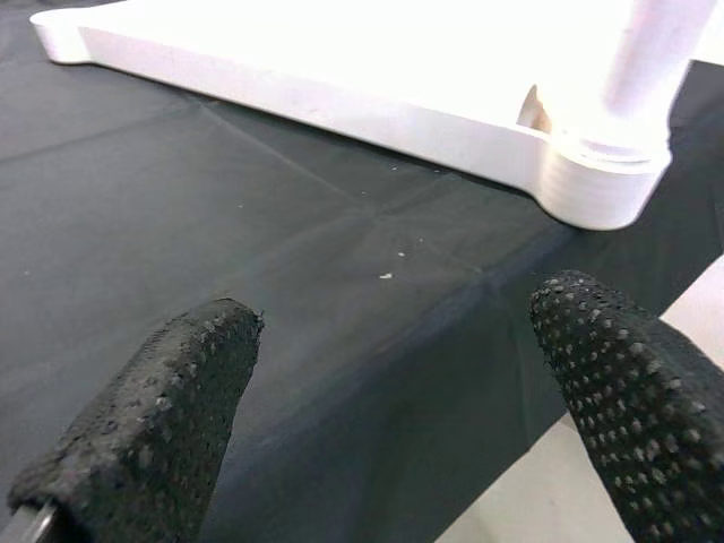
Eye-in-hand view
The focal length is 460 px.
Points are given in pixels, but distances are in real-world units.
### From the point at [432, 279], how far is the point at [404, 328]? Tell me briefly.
It's about 0.031 m.

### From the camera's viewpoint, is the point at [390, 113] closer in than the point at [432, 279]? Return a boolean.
False

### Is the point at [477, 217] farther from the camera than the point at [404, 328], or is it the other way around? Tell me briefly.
The point at [477, 217] is the farther one.

